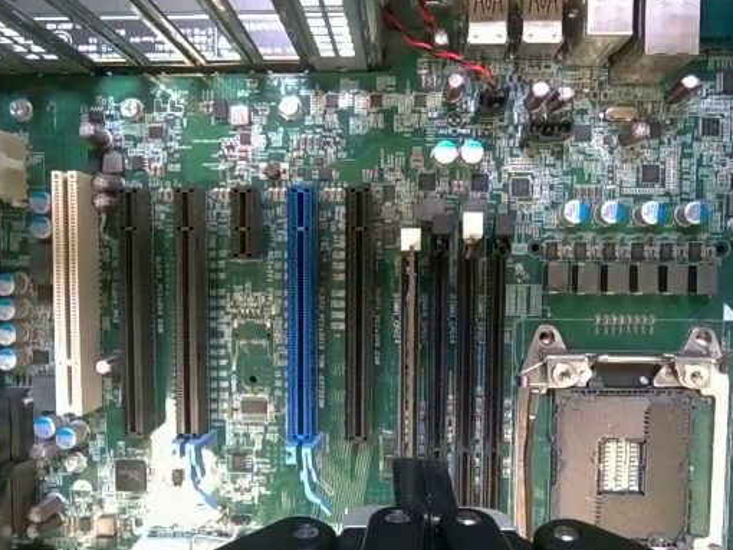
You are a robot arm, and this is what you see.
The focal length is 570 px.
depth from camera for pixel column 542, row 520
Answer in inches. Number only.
7.9

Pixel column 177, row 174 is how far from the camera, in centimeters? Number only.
21.1

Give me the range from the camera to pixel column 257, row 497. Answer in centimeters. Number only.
21.0

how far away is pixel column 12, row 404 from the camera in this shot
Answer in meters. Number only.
0.201

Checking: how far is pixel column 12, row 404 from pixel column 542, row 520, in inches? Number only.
7.7

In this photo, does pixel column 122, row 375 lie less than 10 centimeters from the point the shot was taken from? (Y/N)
N.

